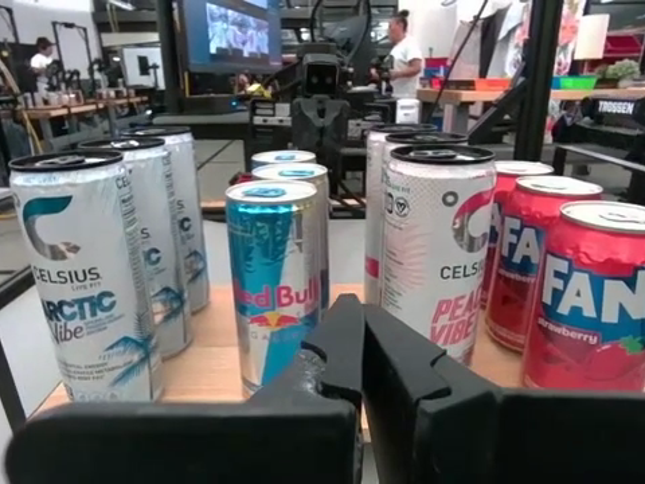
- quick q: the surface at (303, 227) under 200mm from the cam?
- No.
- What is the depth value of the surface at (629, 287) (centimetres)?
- 22.6cm.
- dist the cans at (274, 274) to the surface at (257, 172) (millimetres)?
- 86mm.
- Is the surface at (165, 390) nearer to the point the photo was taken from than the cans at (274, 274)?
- No.
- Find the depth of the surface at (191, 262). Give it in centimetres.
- 38.2cm.
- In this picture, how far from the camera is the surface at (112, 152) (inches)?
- 9.8in.
